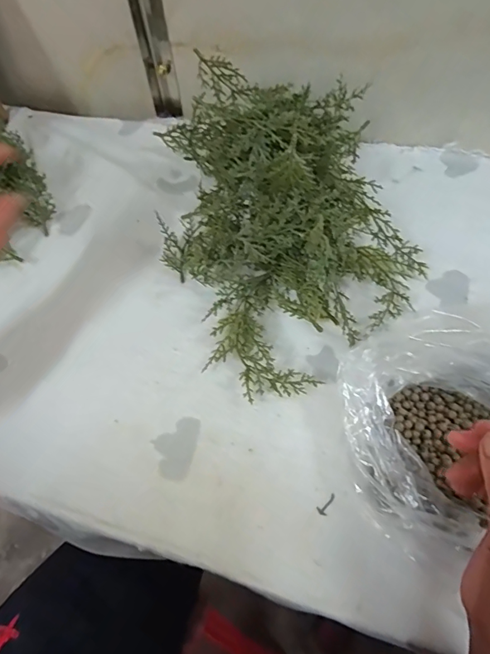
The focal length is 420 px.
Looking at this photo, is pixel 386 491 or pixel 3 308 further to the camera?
pixel 3 308

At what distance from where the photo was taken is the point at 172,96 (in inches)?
24.14

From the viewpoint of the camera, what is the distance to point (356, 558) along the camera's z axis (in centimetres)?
31.4

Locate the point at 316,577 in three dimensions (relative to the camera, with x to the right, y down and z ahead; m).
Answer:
(0.054, 0.187, 0.315)

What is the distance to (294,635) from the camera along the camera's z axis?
871 mm

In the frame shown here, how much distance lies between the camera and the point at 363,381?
0.360 m

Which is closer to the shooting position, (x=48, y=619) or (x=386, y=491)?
(x=386, y=491)

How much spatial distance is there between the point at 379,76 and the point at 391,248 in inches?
8.23

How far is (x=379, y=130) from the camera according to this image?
1.761 feet

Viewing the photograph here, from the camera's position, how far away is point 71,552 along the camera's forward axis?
0.533 meters

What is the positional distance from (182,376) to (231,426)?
7.0 cm

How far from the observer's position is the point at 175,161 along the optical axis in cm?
57.3

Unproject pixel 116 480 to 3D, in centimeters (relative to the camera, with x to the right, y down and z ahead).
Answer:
(-11.0, 13.3, 36.4)

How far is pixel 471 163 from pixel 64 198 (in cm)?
52.0

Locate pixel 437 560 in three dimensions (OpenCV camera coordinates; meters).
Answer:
(0.140, 0.170, 0.308)

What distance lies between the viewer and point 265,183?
435mm

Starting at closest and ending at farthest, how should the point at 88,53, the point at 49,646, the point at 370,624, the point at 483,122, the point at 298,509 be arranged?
the point at 370,624 < the point at 298,509 < the point at 49,646 < the point at 483,122 < the point at 88,53

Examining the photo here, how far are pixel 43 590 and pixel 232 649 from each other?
39.8 cm

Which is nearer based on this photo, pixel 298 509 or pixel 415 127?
pixel 298 509

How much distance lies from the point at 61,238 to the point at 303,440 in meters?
0.376

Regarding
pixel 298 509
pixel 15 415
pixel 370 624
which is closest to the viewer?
pixel 370 624

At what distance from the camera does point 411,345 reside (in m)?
0.362

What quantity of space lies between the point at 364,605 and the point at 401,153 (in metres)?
0.505
